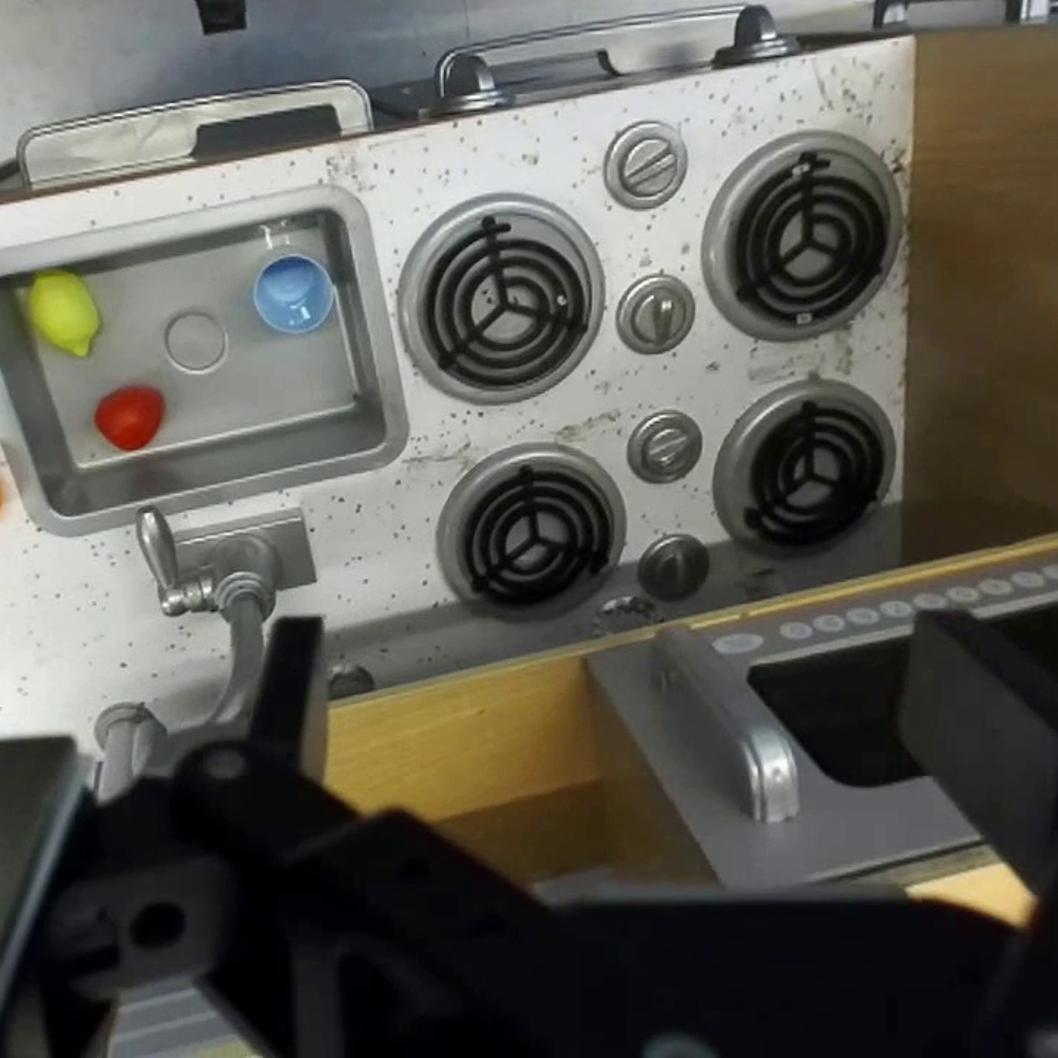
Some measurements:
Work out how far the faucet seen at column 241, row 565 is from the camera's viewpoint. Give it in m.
roughly 0.674 m
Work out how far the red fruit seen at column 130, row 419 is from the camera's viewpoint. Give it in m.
roughly 0.711 m
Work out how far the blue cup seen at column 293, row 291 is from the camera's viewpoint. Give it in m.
roughly 0.671 m
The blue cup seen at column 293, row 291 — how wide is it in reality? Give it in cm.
roughly 5.1 cm
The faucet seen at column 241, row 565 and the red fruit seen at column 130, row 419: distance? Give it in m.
roughly 0.130 m
